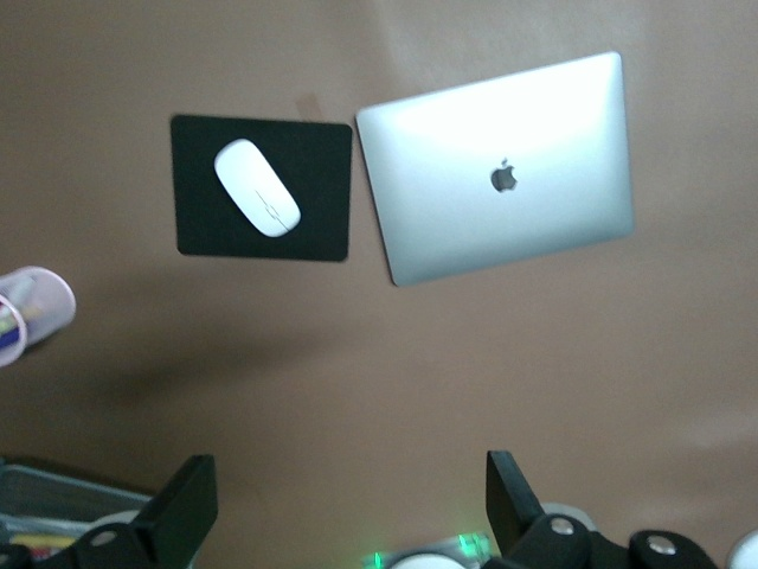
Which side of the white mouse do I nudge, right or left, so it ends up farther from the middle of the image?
right
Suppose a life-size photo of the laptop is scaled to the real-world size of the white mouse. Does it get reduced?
yes
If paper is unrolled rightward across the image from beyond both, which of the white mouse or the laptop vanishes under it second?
the laptop
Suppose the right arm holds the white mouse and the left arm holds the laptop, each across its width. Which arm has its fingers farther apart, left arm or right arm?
left arm
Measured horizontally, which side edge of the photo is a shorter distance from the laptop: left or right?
right
